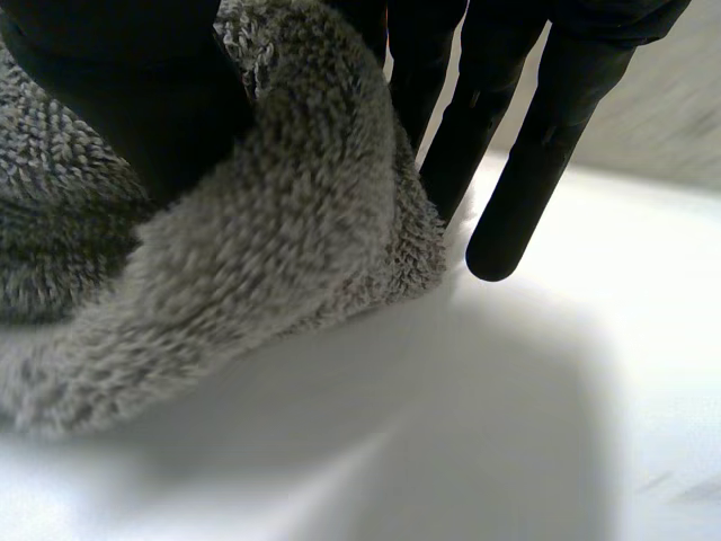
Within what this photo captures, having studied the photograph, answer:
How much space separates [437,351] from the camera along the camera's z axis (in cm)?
15.4

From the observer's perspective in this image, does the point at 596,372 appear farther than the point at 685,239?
No

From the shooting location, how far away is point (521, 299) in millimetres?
196

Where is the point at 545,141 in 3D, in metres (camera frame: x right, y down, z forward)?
(0.051, -0.034, 0.118)

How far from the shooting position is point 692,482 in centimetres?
10.9

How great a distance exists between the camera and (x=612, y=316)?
0.189 metres

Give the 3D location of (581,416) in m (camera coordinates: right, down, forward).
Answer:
(0.066, 0.044, 0.129)

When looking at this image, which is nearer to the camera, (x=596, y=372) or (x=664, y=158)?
(x=596, y=372)

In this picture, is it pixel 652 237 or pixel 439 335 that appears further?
pixel 652 237

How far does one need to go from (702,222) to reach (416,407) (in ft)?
1.207

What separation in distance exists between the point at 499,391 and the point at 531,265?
4.58 inches

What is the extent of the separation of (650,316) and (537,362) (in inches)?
3.04

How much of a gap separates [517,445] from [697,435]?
56mm

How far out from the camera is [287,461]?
0.369 feet

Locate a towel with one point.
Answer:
[283,225]

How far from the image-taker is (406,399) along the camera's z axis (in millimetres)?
132

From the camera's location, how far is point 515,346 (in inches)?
6.32

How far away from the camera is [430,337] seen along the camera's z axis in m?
0.162
